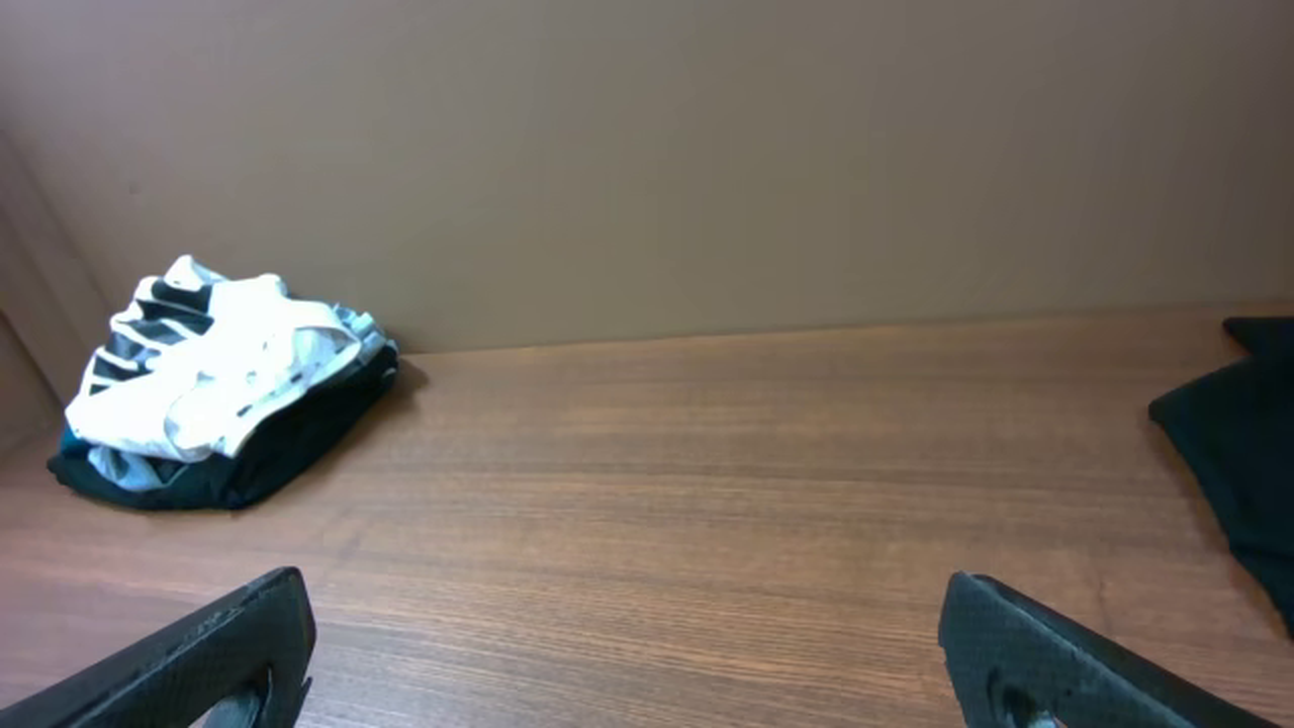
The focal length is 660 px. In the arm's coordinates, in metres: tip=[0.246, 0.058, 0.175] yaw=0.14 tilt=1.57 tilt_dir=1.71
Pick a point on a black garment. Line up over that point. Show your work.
Black garment: pixel (1224, 417)
Spot straight below the gripper: below the picture
Offset right in the picture ≈ 0.304 m
Offset up in the picture ≈ 0.254 m
Picture right, in the arm's axes = (cos(yaw), sin(yaw)) = (cos(0.14), sin(0.14)) = (0.990, 0.140)
Picture up, in the arm's axes = (-sin(yaw), cos(yaw)) = (-0.140, 0.990)
Move = offset right * picture right + offset up * picture up = 0.304 * (0.990, 0.140) + 0.254 * (-0.140, 0.990) = (0.265, 0.294) m
New position = tip + move = (0.246, 0.058) + (0.265, 0.294) = (0.511, 0.352) m
Length of the move = sqrt(0.265^2 + 0.294^2) = 0.396 m
Already lined up (within 0.02 m)? 0.396 >= 0.02, so no
